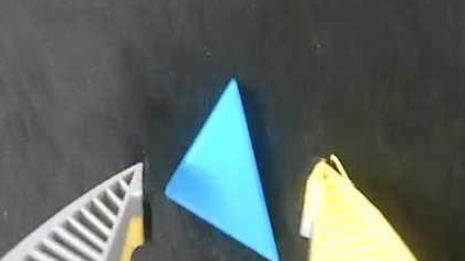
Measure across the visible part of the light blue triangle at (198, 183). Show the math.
True span ≈ 2.5 cm
Edge pixels: (164, 192), (258, 170)
Span in the image = √((258 − 164)² + (192 − 170)²) = 97 px
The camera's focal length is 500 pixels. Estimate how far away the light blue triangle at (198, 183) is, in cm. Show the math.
Depth = focal length × true span / span in the image = 500 × 2.5 / 97 = 12.9 cm
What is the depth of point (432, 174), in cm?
12.9
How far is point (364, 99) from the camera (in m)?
0.129
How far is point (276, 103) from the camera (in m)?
0.131
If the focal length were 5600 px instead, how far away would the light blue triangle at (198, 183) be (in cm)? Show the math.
Depth = focal length × true span / span in the image = 5600 × 2.5 / 97 = 144.3 cm
